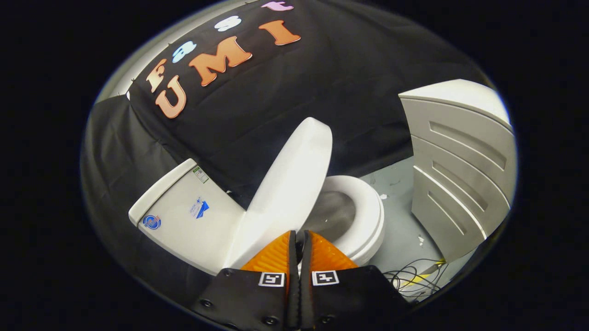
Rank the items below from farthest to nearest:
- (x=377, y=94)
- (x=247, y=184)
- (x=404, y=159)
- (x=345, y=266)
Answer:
(x=247, y=184) → (x=404, y=159) → (x=377, y=94) → (x=345, y=266)

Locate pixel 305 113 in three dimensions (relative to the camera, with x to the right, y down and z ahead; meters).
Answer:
(0.038, -0.407, 0.855)

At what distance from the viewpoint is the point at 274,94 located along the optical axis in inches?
30.92

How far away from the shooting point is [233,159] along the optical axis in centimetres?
104.3

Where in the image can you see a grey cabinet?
[460, 170]

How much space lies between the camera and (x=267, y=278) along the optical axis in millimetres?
62

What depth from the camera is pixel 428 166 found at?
329 millimetres

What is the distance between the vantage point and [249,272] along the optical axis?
0.067 metres

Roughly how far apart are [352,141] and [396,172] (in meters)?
0.381

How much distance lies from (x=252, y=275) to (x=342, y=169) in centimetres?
106.1

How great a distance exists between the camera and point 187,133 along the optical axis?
2.961ft

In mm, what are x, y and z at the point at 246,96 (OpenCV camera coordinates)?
(-322, -537, 781)

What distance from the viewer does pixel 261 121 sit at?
0.879m

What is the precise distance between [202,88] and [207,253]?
3.537 feet

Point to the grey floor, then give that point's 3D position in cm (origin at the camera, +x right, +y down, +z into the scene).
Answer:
(400, 230), at (45.5, 29.9, 51.5)

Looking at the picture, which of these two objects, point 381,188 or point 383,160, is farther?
point 383,160

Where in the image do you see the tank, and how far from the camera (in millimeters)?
(184,216), 331 millimeters

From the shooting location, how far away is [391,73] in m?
0.644

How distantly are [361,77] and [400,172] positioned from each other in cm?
73.7

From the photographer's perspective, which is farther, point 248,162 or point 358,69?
point 248,162

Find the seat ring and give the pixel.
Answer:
(365, 216)
